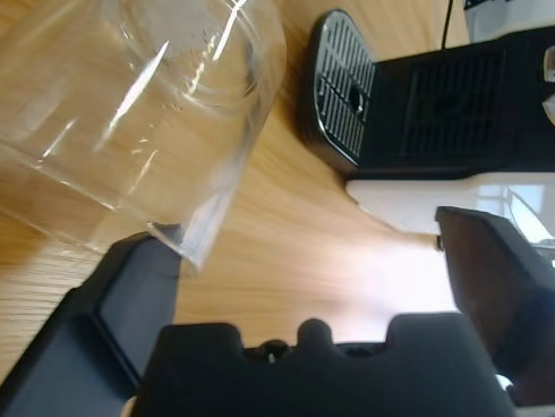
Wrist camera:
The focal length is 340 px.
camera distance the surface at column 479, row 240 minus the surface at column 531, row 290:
21 mm
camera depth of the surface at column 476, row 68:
220 mm
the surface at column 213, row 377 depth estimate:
48 mm
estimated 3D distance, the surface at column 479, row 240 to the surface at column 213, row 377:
77 mm
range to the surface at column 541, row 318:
67 mm
